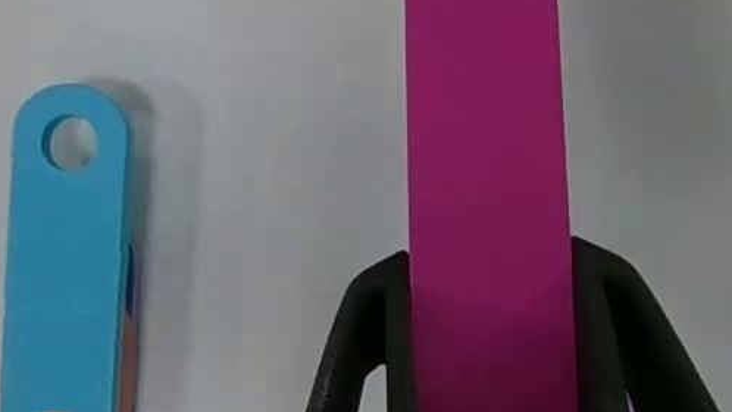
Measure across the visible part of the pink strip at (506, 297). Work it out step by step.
Real span ≈ 2.0 cm
Endpoints: (411, 302), (573, 294)
Span in the image = √((573 − 411)² + (302 − 294)²) = 162 px
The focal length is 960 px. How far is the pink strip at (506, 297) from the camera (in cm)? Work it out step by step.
Depth = focal length × real span / span in the image = 960 × 2.0 / 162 = 11.9 cm
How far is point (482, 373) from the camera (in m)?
0.121
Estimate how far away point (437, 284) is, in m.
0.122
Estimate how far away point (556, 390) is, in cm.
12.0
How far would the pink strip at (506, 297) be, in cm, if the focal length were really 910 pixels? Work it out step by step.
Depth = focal length × real span / span in the image = 910 × 2.0 / 162 = 11.2 cm
